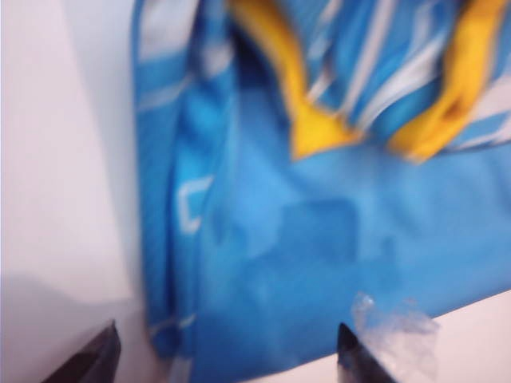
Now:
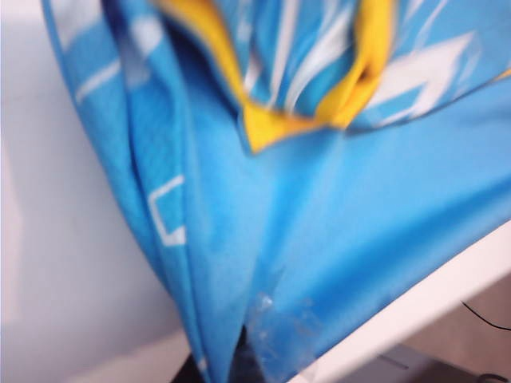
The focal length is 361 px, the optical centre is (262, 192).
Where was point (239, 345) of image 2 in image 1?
on the gripper
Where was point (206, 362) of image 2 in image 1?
on the gripper
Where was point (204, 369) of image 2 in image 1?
on the gripper
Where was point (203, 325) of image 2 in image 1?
on the gripper
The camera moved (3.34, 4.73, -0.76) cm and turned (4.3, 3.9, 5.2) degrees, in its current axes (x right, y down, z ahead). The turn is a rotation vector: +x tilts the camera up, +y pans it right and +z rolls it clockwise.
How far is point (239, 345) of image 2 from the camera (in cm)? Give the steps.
Same point in image 1: it moves with the camera, so can't triangulate
Depth by eye ≈ 8.5 cm
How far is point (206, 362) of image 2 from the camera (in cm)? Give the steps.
Same point in image 1: it moves with the camera, so can't triangulate
Depth by eye ≈ 8.0 cm
